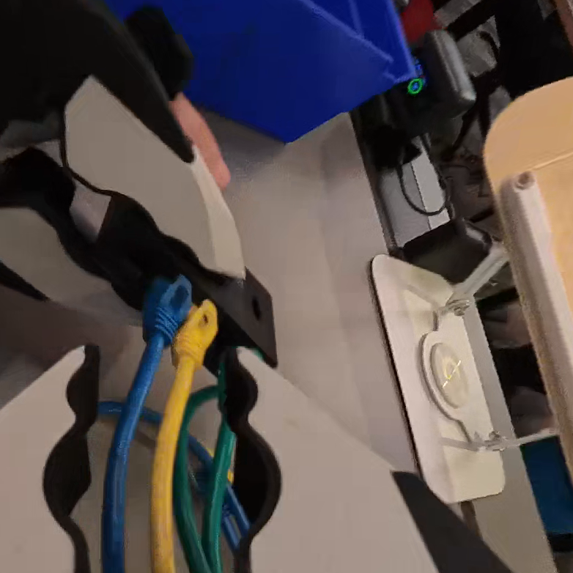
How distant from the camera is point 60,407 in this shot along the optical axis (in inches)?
3.94

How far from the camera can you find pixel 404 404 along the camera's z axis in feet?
1.686

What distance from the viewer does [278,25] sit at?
39.2cm

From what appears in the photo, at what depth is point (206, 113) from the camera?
455 millimetres

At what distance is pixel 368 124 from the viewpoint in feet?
2.155

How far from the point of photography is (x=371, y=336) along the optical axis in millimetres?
515

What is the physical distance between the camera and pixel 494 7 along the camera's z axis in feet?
9.820

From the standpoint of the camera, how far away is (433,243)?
23.94 inches

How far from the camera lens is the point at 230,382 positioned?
0.127 m
